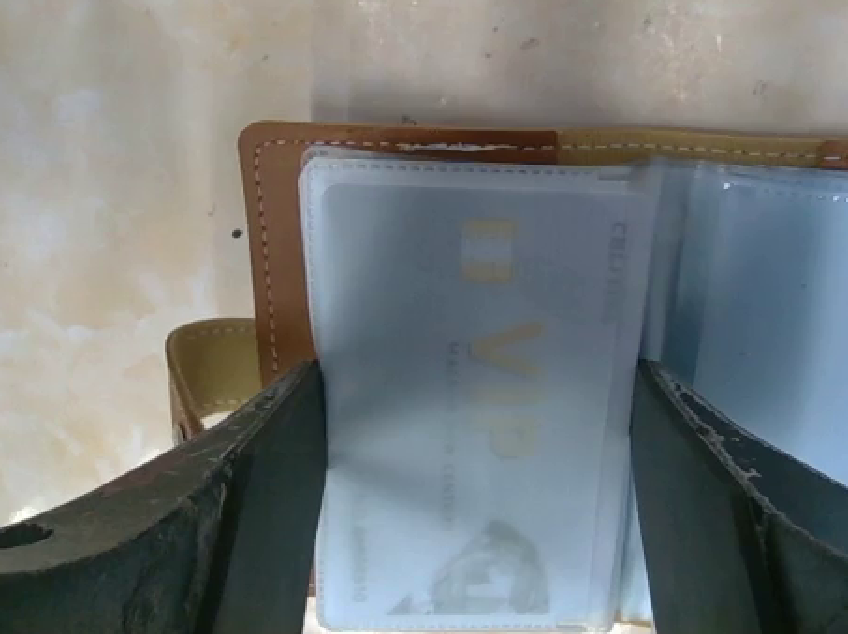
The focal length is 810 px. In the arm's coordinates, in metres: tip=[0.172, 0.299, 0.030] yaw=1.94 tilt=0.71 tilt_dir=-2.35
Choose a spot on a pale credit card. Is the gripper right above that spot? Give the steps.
Pale credit card: pixel (472, 260)
Going straight down, the gripper lands at: (482, 379)
Error right in the picture ≈ 0.003 m
Error up in the picture ≈ 0.025 m
Picture right, in the arm's axes = (cos(yaw), sin(yaw)) = (cos(1.94), sin(1.94)) = (-0.361, 0.933)
Picture up, in the arm's axes = (-sin(yaw), cos(yaw)) = (-0.933, -0.361)
Move = error right · picture right + error up · picture up = 0.003 · (-0.361, 0.933) + 0.025 · (-0.933, -0.361) = (-0.024, -0.006) m
Target = tip + move = (0.172, 0.299) + (-0.024, -0.006) = (0.148, 0.293) m
Distance to move = √((-0.024)² + (-0.006)²) = 0.025 m
Lined up (within 0.02 m)? 0.025 ≥ 0.02, so no
